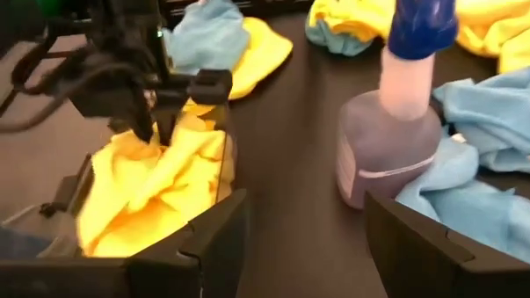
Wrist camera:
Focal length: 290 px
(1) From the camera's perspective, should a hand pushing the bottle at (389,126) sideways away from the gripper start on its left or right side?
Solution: left
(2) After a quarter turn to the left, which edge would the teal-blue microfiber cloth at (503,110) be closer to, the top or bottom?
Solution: top
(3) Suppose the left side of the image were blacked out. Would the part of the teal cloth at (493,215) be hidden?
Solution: no
